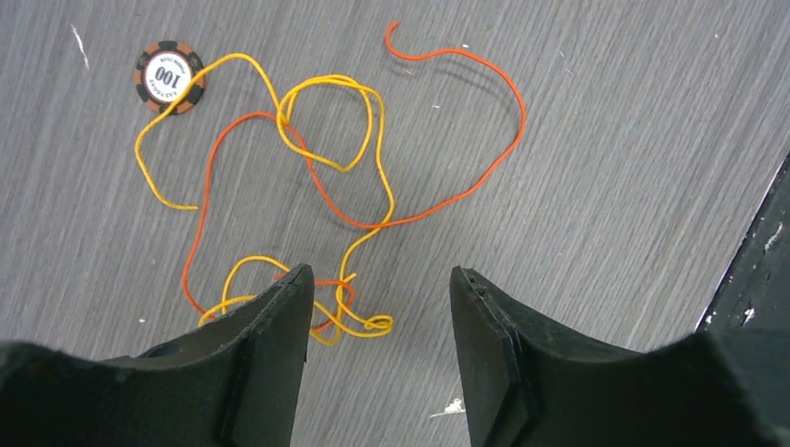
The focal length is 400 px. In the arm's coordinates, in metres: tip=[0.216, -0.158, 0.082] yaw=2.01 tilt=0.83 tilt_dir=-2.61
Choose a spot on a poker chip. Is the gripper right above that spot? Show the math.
Poker chip: at (169, 65)
Where the gripper would land: (401, 251)
Error right in the image ≈ -0.128 m
Error up in the image ≈ 0.102 m
Image right, in the arm's axes = (cos(yaw), sin(yaw)) = (cos(2.01), sin(2.01)) = (-0.425, 0.905)
Image up, in the arm's axes = (-sin(yaw), cos(yaw)) = (-0.905, -0.425)
Move = error right × image right + error up × image up = -0.128 × (-0.425, 0.905) + 0.102 × (-0.905, -0.425) = (-0.038, -0.159) m
Target = tip + move = (0.216, -0.158) + (-0.038, -0.159) = (0.178, -0.317) m
Distance to move = √((-0.038)² + (-0.159)²) = 0.163 m
Lined up (within 0.02 m)? 0.163 ≥ 0.02, so no
